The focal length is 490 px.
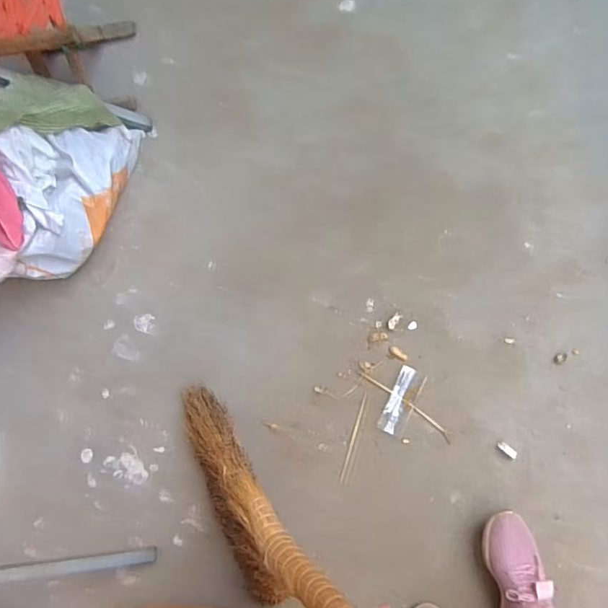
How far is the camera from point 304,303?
0.994 metres

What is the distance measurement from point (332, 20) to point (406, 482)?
3.142 feet

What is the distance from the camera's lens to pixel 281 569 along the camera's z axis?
0.619 metres

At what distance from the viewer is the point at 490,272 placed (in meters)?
0.939

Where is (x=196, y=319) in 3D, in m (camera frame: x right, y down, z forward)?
(-0.228, 0.036, 1.033)

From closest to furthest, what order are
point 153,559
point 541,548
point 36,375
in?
point 541,548
point 153,559
point 36,375

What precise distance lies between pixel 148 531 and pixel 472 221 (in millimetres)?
903

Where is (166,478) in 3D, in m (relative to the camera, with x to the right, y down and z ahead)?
(-0.287, 0.366, 1.001)

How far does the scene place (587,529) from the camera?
831 mm

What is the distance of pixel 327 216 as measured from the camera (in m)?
1.009

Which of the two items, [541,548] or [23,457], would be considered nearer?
[541,548]

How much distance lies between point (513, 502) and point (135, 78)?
1174 millimetres

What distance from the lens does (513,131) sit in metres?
0.962

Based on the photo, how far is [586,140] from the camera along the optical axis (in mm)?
939

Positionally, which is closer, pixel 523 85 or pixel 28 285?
pixel 523 85

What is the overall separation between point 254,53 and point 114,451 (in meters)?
0.925

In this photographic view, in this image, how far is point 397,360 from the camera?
94.3 cm

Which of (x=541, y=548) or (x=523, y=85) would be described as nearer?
(x=541, y=548)

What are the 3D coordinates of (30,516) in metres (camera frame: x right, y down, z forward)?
(-0.600, 0.468, 1.036)

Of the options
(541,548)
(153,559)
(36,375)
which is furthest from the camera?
(36,375)

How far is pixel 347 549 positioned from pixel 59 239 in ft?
2.705

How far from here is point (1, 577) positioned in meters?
0.827

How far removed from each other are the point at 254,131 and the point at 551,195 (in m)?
0.607
